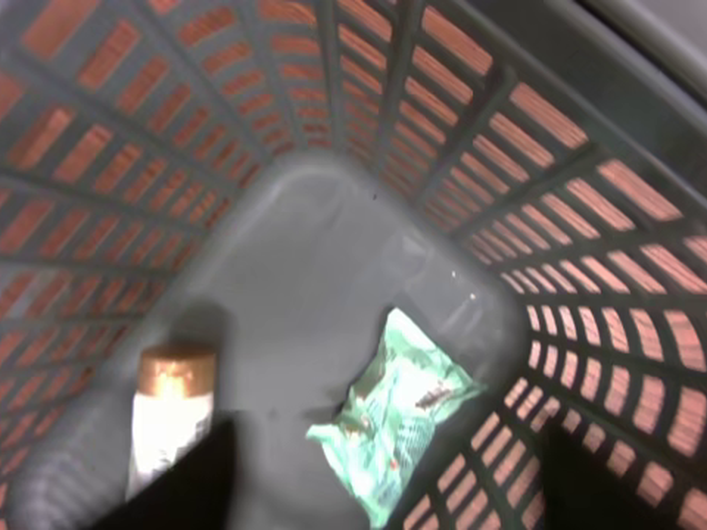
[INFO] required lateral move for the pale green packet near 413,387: Right
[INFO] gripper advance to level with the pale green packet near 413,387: 19.0 centimeters
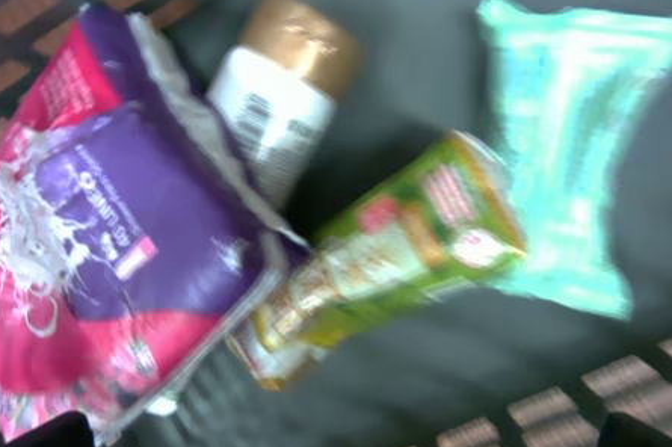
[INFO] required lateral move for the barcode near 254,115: Left
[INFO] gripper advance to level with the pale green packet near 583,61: 14.0 centimeters
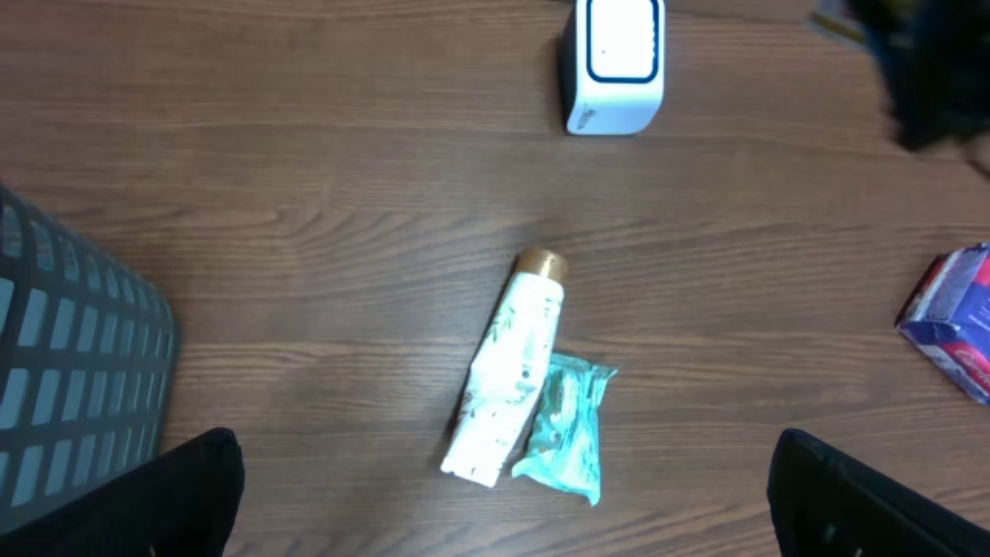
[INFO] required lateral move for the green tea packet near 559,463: Right
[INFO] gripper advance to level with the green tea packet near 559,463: 24.2 centimeters
